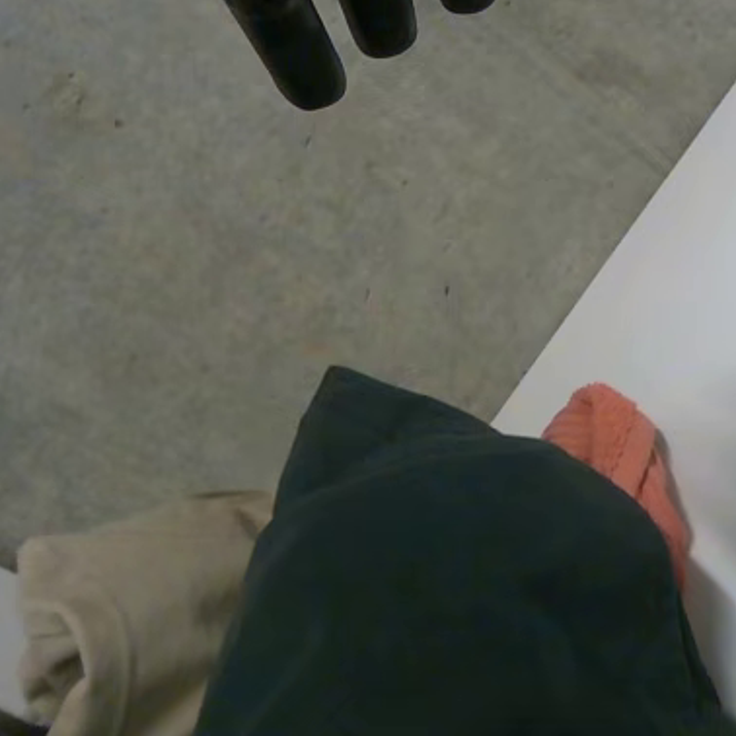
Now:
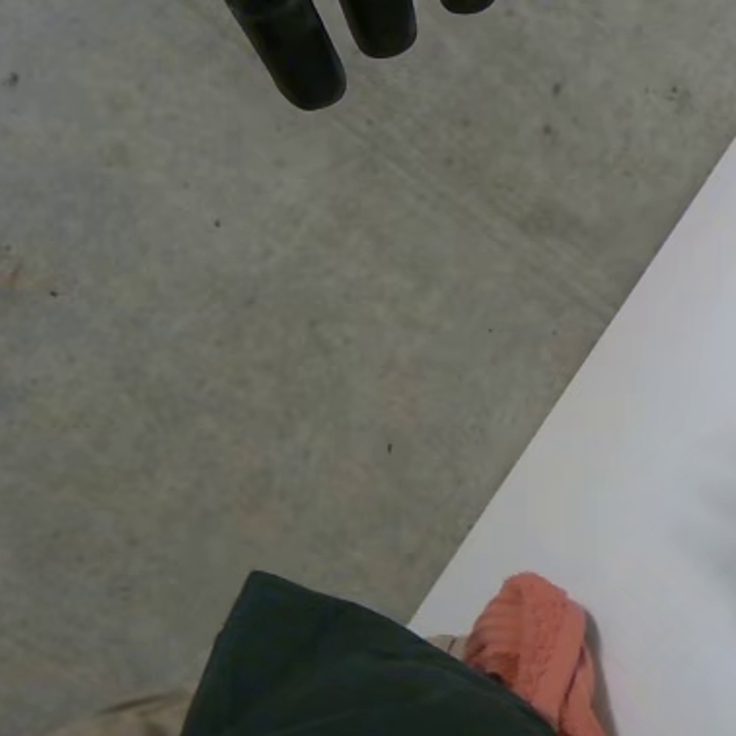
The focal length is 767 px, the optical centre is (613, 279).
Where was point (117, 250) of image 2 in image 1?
[177, 81]
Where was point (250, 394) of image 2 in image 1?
[310, 232]
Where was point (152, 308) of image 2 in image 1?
[213, 142]
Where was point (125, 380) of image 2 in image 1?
[190, 213]
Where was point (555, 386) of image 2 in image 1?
[610, 238]
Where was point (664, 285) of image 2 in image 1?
[725, 134]
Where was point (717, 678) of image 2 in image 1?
out of view
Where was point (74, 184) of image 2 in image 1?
[132, 11]
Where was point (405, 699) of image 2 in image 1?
[499, 451]
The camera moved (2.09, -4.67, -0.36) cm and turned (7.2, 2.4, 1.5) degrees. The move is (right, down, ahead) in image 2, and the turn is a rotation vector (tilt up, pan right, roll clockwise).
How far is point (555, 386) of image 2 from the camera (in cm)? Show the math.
Same point in image 1: (610, 238)
Lens distortion: small
Without the rotation = (610, 238) rotated by (-7.2, -2.4, -1.5) degrees = (578, 335)
Disparity in y = 335 - 386 = -51 px
Pixels from centre = 335 - 279 = 56 px
Depth = (focal length * move down - pixels from centre * move ahead) / disparity = (767 * (-4.67) - 56 * (-0.36)) / (-51) = (-3581.89 - (-20.16)) / (-51) = -3561.73 / (-51) = 69.8 cm
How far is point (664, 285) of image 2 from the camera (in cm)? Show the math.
Same point in image 1: (725, 134)
Lens distortion: small
Without the rotation = (725, 134) rotated by (-7.2, -2.4, -1.5) degrees = (688, 230)
Disparity in y = 230 - 285 = -55 px
Pixels from centre = 230 - 279 = -49 px
Depth = (focal length * move down - pixels from centre * move ahead) / disparity = (767 * (-4.67) - (-49) * (-0.36)) / (-55) = (-3581.89 - 17.64) / (-55) = -3599.53 / (-55) = 65.4 cm
